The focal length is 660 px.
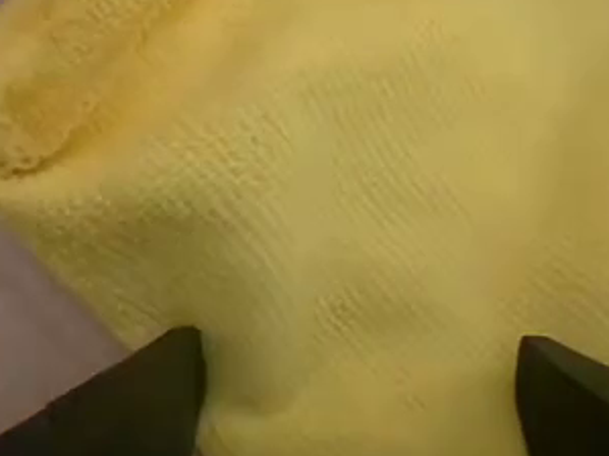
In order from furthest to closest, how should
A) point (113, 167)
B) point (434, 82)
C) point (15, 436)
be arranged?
point (434, 82), point (113, 167), point (15, 436)

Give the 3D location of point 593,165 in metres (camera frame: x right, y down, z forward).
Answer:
(0.056, -0.012, 0.128)

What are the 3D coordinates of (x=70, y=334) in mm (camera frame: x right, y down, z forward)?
(-40, 18, 112)

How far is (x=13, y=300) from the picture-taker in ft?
0.365

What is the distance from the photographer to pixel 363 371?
0.111 m

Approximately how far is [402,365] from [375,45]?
5.7 cm

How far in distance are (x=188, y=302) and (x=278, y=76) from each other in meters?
0.040

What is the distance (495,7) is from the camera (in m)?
0.130

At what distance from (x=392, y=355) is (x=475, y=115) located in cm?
4.8

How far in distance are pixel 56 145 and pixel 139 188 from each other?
19mm

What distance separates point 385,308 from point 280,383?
0.072 ft

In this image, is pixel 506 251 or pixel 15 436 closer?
pixel 15 436

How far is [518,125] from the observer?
0.418ft

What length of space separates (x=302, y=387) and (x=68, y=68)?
0.066 meters

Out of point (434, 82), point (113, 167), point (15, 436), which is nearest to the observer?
point (15, 436)

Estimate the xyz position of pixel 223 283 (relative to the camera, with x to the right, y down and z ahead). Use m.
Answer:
(-0.013, 0.009, 0.106)

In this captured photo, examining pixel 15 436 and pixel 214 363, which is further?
pixel 214 363

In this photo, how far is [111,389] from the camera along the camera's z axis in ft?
0.260

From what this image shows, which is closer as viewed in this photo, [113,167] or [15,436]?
[15,436]

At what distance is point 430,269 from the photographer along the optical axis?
0.380 feet

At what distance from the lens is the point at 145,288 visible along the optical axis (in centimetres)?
10.7

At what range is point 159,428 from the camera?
8.3 centimetres

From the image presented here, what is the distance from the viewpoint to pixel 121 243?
4.12 inches
